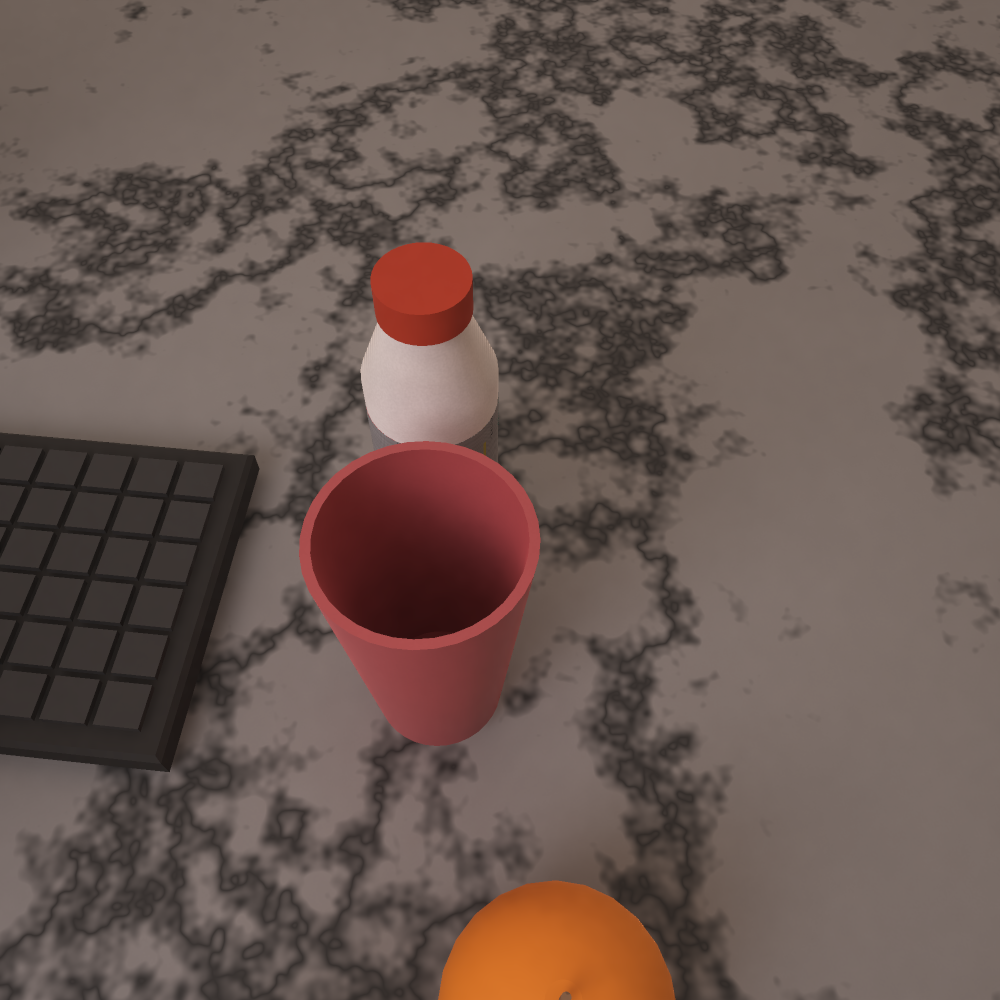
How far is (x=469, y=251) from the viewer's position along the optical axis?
46.8 centimetres

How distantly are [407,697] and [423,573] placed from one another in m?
0.055

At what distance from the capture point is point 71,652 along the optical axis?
1.085 feet

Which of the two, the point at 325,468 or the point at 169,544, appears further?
the point at 325,468

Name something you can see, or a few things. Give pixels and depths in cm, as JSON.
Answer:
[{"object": "cup", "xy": [423, 579], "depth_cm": 32.1}]

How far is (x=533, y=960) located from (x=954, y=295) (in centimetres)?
37.6

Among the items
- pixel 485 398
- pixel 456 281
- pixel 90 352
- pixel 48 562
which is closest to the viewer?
pixel 456 281

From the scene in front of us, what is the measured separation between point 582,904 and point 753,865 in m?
0.084

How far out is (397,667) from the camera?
0.248 metres

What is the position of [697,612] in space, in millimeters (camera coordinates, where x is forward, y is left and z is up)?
(360, -77, -44)

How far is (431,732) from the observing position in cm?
31.2

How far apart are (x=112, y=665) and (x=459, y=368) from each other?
6.64 inches

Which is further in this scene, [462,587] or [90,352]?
[90,352]

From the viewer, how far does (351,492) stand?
0.268m

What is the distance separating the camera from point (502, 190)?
49.3 cm

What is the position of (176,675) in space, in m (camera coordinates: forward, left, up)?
(0.330, 0.116, -0.063)

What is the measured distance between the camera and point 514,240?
0.473 meters

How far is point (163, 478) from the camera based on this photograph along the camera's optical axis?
1.219 ft
